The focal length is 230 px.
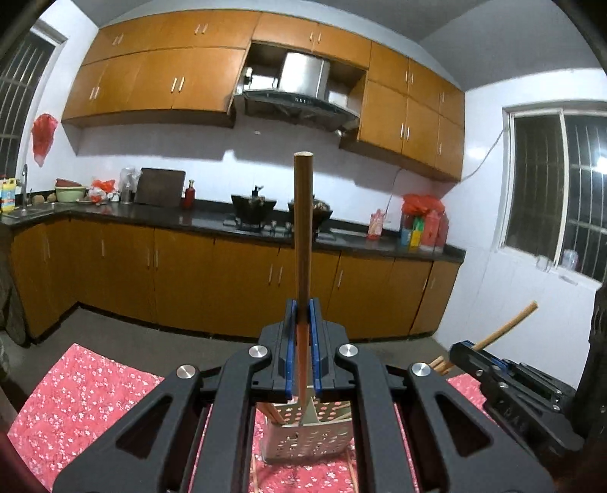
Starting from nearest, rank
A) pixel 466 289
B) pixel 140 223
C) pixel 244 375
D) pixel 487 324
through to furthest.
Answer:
pixel 244 375, pixel 140 223, pixel 487 324, pixel 466 289

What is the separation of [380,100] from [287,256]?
4.426 ft

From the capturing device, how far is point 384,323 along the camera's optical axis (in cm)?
165.8

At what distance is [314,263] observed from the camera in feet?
4.634

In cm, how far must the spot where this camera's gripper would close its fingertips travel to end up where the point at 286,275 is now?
127.4

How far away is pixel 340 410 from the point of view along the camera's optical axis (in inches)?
10.97

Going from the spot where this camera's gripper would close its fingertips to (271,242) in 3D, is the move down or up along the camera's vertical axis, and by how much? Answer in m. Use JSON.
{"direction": "up", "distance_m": 0.058}

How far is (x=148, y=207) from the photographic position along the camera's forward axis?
145.5 centimetres

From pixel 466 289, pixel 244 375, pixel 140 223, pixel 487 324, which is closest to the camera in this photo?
pixel 244 375

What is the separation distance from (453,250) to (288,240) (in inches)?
59.36

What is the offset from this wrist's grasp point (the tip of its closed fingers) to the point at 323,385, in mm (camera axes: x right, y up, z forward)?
(7, -11, -64)

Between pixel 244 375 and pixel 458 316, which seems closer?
pixel 244 375

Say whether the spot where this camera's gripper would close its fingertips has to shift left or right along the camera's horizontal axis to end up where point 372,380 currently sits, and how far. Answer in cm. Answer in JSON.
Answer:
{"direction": "right", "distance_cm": 2.2}

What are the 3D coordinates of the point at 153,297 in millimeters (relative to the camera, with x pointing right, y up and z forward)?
(-952, -330, 1253)

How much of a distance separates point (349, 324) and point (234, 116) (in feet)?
5.754

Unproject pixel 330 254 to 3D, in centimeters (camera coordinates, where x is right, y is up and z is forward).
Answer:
(16.9, -4.9, 142.1)

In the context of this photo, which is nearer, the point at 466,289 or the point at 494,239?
the point at 494,239

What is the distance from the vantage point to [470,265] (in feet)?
5.259

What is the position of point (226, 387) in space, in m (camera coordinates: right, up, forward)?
(-0.023, -0.043, 0.059)

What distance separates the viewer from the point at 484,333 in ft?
4.269

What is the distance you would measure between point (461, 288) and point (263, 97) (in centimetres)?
212.0

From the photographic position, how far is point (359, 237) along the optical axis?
1.841m

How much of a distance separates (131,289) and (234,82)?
1.515 metres

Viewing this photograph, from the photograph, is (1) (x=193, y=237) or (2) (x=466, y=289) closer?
(1) (x=193, y=237)

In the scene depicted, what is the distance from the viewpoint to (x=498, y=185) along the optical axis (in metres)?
1.333

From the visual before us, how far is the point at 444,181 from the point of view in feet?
6.448

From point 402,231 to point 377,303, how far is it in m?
0.755
